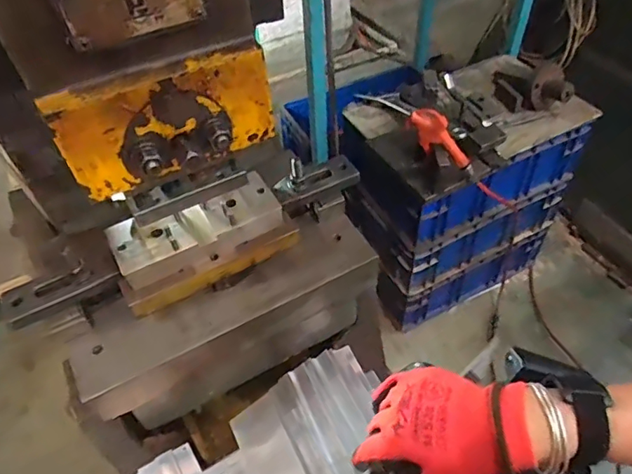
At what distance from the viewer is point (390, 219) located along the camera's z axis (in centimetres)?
109.6

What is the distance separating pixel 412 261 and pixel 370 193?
17.7cm

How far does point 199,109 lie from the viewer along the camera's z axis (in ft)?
1.36

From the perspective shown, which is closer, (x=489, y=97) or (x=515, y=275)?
(x=489, y=97)

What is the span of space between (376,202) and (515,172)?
0.986ft

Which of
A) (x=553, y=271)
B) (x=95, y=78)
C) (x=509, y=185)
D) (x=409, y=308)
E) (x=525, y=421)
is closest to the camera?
(x=525, y=421)

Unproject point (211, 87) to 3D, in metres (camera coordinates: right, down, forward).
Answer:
(-0.082, -0.119, 0.407)

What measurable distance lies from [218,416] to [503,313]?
31.47 inches

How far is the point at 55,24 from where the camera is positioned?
339 mm

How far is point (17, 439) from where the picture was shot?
1.22 meters

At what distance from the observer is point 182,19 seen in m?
0.37

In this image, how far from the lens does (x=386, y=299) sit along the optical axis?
128.1cm

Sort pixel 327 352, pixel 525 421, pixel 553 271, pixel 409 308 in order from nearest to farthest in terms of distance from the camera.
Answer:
1. pixel 525 421
2. pixel 327 352
3. pixel 409 308
4. pixel 553 271

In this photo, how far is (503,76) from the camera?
43.01 inches

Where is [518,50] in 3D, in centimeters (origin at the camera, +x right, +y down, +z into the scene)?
(51.6, -47.3, 125.1)

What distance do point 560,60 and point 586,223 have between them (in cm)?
46.6

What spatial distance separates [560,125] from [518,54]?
0.28 meters

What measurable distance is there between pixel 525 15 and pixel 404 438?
3.776 ft

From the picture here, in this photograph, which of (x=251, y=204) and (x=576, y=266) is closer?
(x=251, y=204)

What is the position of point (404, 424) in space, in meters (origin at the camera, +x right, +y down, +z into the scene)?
(0.063, 0.134, 0.357)

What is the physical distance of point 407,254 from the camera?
1.11 metres

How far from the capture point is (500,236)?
122.7 cm

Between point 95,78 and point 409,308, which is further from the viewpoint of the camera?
point 409,308
